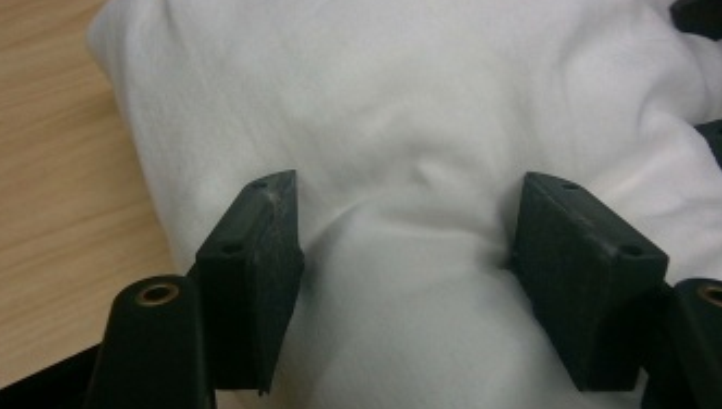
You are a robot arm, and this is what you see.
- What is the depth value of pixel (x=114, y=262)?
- 15.3cm.
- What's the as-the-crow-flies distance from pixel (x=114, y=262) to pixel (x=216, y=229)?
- 9.4cm.
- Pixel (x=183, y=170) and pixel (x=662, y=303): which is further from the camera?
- Pixel (x=183, y=170).
